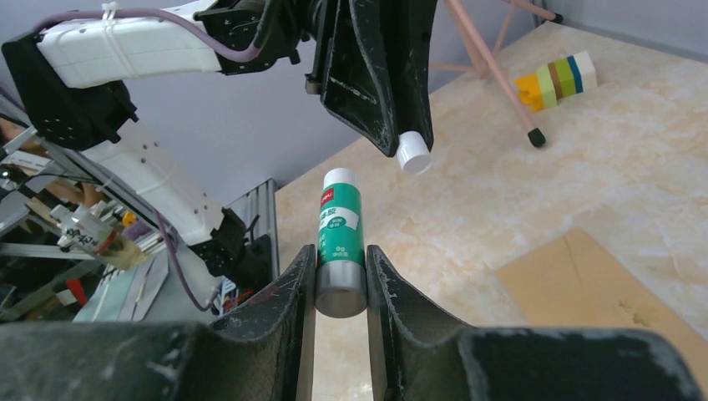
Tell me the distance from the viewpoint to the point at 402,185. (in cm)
Roughly 63.9 centimetres.
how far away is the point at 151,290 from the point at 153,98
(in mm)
It comes to 430 millimetres.
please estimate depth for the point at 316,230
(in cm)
It's roughly 67.6 centimetres from the lens.
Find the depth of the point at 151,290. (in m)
Depth: 0.827 metres.
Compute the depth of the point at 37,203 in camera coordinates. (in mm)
The point at 37,203 sits about 834 millimetres away.
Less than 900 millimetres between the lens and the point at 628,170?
Yes
